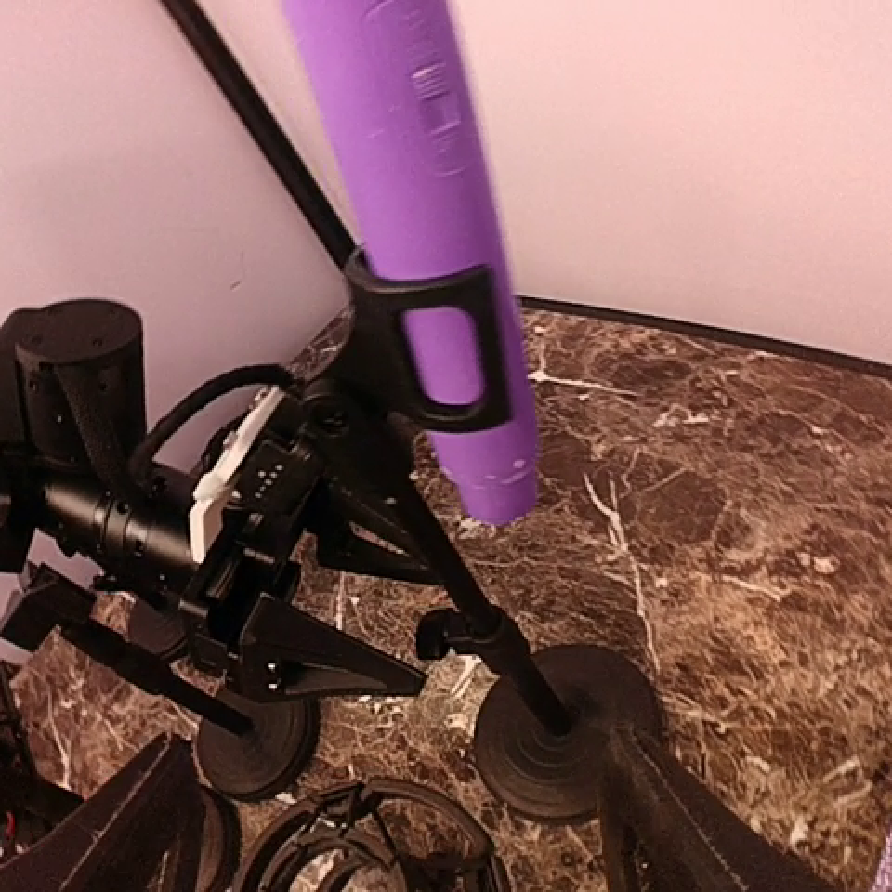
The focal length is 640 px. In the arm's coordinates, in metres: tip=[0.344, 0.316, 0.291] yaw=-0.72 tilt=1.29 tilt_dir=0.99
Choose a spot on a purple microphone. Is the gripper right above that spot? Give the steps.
Purple microphone: pixel (381, 56)
Where the gripper would land: (626, 890)
Error right in the image: about 0.032 m (measured parallel to the ground, though from here the point appears left of the landing spot)
Error up in the image: about 0.095 m
Image right, in the arm's axes = (cos(yaw), sin(yaw)) = (cos(-0.72), sin(-0.72)) = (0.752, -0.659)
Image up, in the arm's axes = (-sin(yaw), cos(yaw)) = (0.659, 0.752)
Move = error right * image right + error up * image up = 0.032 * (0.752, -0.659) + 0.095 * (0.659, 0.752) = (0.087, 0.050) m
Target = tip + move = (0.344, 0.316) + (0.087, 0.050) = (0.431, 0.366) m
Length of the move = sqrt(0.087^2 + 0.050^2) = 0.100 m
Lined up (within 0.02 m)? 0.100 >= 0.02, so no
